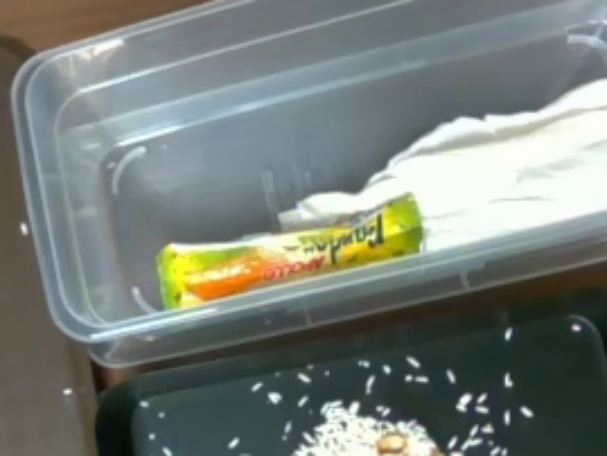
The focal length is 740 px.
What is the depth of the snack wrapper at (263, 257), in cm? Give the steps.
Actual span ≈ 13.2 cm
Endpoints: (160, 280), (421, 224)
Apparent span = √((421 - 160)² + (280 - 224)²) = 267 px
Depth = focal length · actual span / apparent span = 740 · 13.2 / 267 = 36.6 cm
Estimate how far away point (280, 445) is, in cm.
38.2
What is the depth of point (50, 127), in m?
0.338
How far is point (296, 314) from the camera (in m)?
0.387
